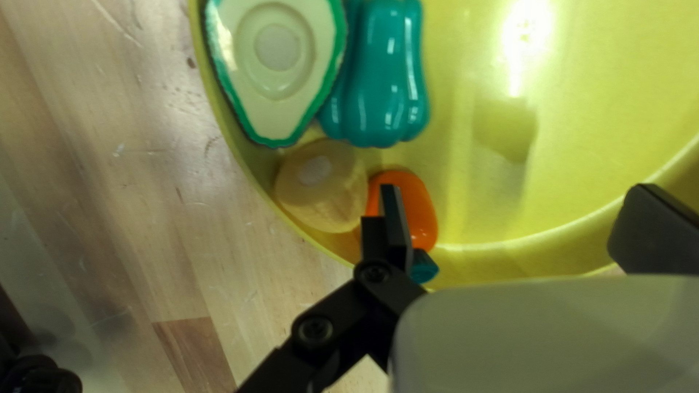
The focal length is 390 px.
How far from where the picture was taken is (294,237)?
0.674ft

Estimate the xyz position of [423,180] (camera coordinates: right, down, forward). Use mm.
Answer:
(36, -10, 189)

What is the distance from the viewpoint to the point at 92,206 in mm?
191

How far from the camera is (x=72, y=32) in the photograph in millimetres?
153

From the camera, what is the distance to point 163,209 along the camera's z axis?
19.4 centimetres

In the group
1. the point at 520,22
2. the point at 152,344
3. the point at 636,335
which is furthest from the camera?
the point at 152,344

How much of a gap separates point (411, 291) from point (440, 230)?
0.375ft

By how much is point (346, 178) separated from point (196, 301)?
12.8 cm

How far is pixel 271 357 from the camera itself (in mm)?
89

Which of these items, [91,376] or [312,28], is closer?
[312,28]

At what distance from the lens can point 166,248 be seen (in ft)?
0.67

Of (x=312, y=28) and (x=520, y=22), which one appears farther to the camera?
(x=520, y=22)

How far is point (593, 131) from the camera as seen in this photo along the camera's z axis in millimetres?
181

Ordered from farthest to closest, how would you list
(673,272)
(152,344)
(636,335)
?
(152,344)
(673,272)
(636,335)

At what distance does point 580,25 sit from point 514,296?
0.454 ft

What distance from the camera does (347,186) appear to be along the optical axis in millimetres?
159

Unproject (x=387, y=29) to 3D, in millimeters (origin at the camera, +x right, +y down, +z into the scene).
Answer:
(14, -61, 137)

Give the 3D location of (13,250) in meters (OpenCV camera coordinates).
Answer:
(-0.174, 0.025, 0.201)

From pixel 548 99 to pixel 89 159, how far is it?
0.21 m

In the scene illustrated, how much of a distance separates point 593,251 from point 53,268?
0.942ft

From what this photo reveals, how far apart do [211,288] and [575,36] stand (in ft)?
0.71

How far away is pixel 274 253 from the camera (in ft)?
0.69

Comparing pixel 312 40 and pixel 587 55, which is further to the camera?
pixel 587 55
